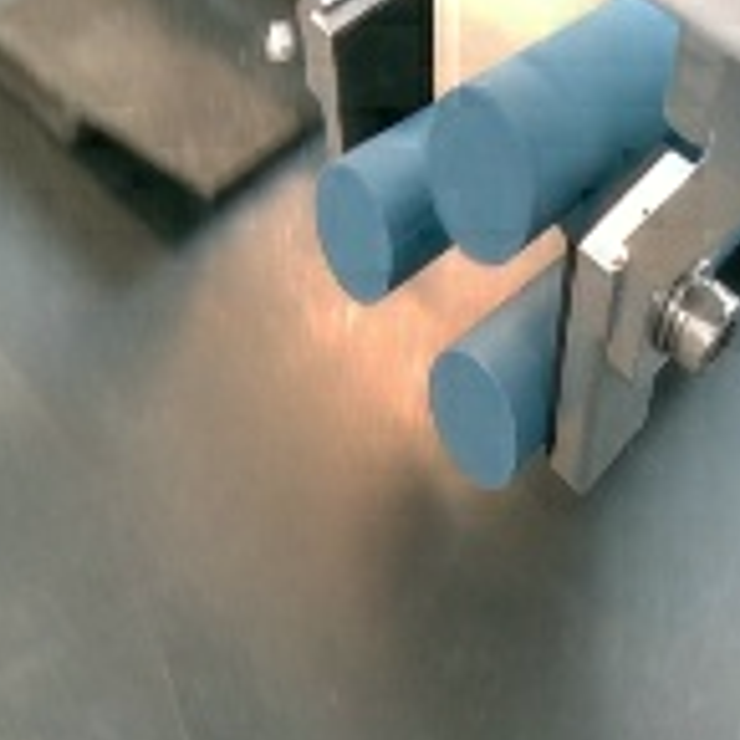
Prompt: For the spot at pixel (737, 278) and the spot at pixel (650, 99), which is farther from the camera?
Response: spot at pixel (737, 278)

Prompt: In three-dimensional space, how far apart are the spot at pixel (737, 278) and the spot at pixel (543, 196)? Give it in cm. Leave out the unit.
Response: 9.8

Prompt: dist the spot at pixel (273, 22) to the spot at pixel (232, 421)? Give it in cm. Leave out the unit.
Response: 12.1

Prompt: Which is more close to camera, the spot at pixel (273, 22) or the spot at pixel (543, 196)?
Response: spot at pixel (543, 196)

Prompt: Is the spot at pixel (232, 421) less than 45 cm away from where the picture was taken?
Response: Yep.

